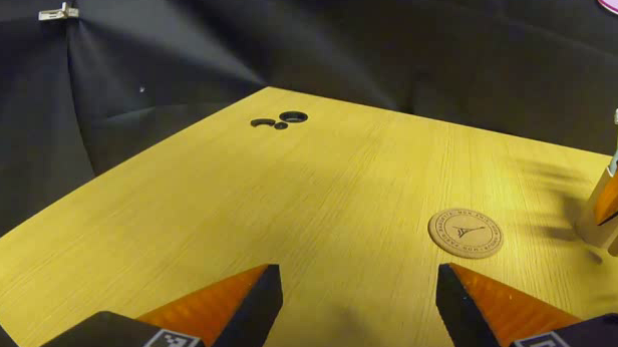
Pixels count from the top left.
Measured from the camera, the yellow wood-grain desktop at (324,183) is 39.3 centimeters away.
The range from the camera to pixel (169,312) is 10.7 centimeters.
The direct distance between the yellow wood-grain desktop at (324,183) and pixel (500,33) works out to 40.1 centimeters.
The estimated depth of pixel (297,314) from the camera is 23.6 centimeters.
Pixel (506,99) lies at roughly 49.2 centimeters from the camera.
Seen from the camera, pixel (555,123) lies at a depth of 47.8 centimeters.
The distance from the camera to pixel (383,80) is 55.7 centimeters.
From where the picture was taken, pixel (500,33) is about 41.4 centimeters away.
